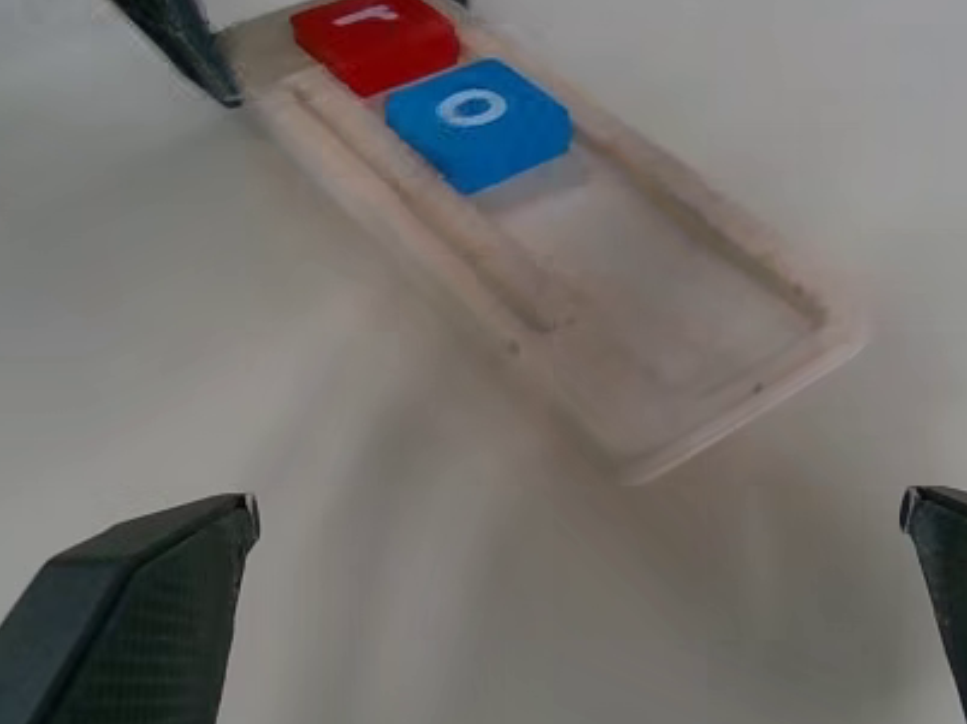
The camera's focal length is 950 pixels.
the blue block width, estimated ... 4 centimeters
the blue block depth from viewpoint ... 23 centimeters
